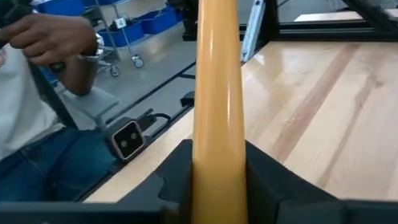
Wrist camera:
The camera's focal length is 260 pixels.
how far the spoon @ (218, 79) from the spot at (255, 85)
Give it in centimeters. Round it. 37 cm
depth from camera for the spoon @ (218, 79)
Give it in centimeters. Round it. 9 cm
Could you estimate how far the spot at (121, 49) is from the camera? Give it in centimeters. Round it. 314 cm
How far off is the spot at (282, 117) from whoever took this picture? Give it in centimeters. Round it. 36 cm
